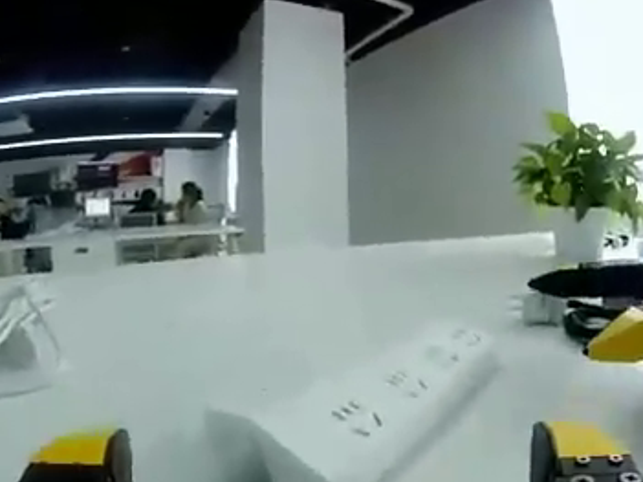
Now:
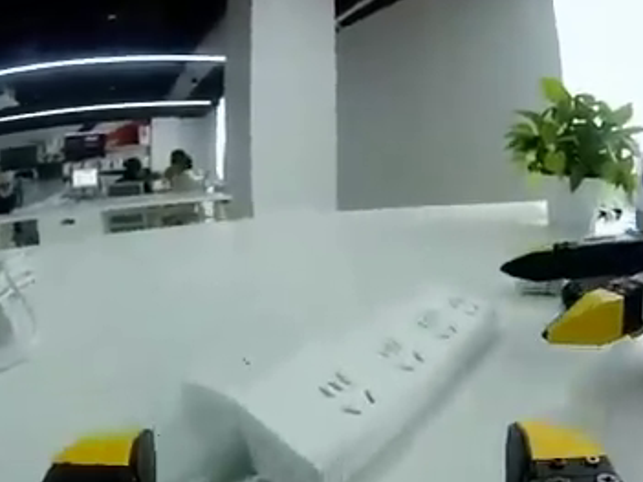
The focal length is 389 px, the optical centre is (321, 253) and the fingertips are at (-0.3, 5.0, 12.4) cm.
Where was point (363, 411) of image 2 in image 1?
[372, 433]
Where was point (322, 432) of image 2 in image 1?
[334, 451]
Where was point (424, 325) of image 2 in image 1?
[429, 356]
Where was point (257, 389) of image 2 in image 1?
[273, 411]
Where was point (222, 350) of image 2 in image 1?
[239, 381]
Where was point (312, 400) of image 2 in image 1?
[325, 422]
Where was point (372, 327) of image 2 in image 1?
[381, 359]
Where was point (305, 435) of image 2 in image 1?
[318, 453]
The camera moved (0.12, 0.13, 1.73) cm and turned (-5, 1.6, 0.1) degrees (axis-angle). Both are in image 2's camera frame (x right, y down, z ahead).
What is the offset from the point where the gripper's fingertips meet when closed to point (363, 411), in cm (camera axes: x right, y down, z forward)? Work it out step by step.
Same point in image 1: (372, 433)
Lens distortion: too large to triangulate
Depth ≈ 16.0 cm
Right of the camera ≈ 1.8 cm
Down from the camera ≈ 6.9 cm
Offset = (right, down, depth) - fingertips = (1.8, 6.9, 16.0) - (-0.3, 5.0, 12.4) = (2.1, 1.9, 3.6) cm
Would the fingertips close on that exact spot? no
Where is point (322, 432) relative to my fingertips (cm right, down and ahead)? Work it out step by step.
Same point in image 1: (334, 451)
Lens distortion: too large to triangulate
Depth ≈ 14.3 cm
Right of the camera ≈ 0.0 cm
Down from the camera ≈ 7.1 cm
Offset = (right, down, depth) - fingertips = (0.0, 7.1, 14.3) - (-0.3, 5.0, 12.4) = (0.3, 2.1, 1.9) cm
Would the fingertips close on that exact spot? no
